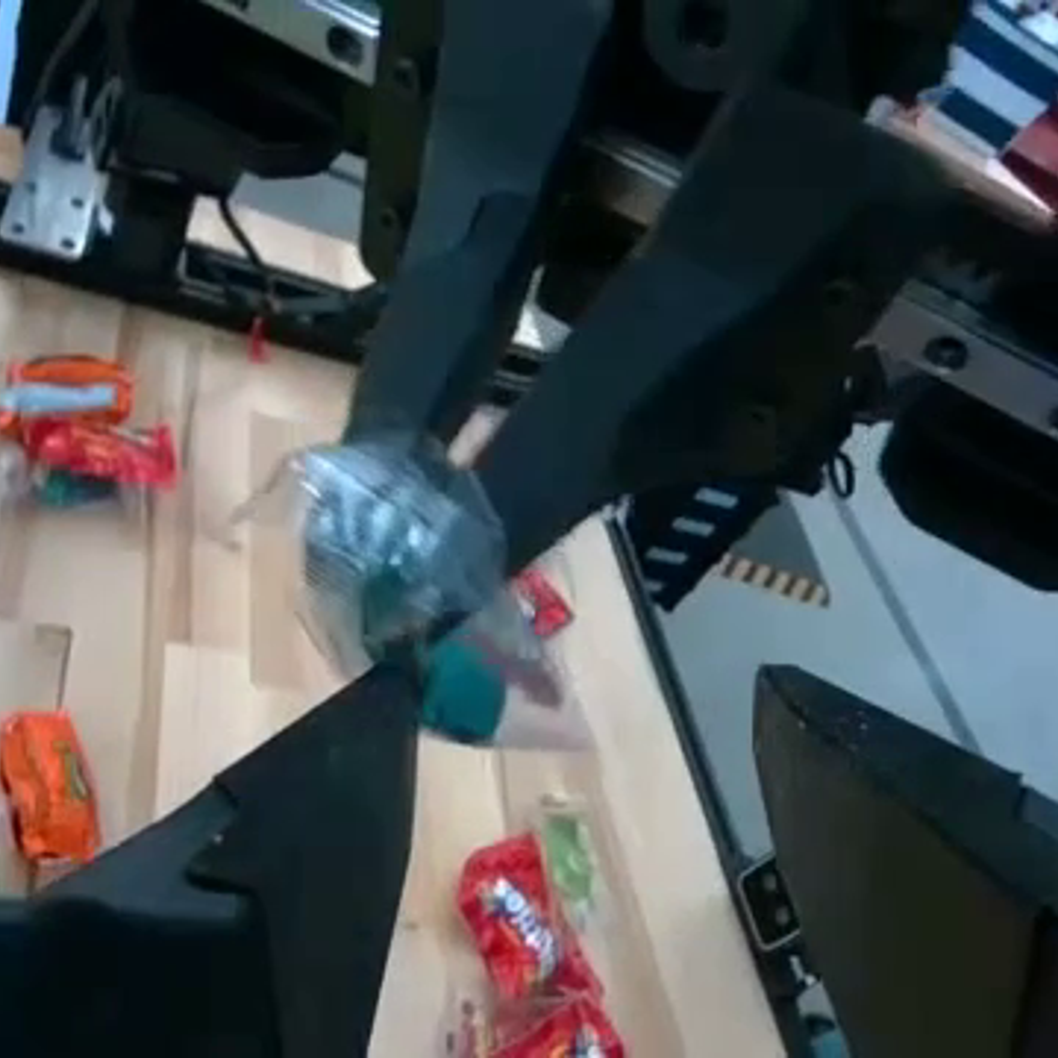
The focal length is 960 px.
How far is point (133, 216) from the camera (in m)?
0.617
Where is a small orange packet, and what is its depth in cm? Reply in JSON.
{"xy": [45, 783], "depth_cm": 38.7}
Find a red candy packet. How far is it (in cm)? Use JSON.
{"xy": [536, 965], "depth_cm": 43.5}
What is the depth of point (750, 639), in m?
2.342
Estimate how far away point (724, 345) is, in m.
0.120
